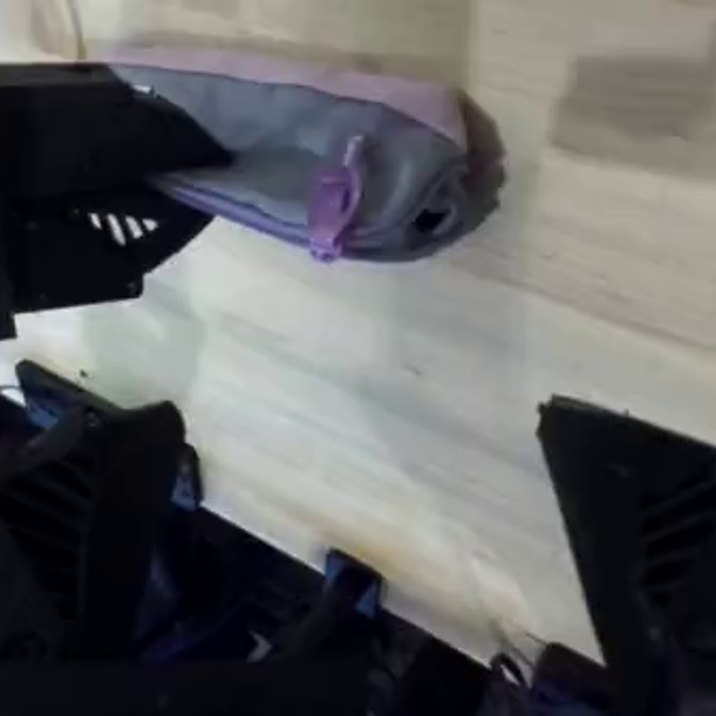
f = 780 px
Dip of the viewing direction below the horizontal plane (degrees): 43
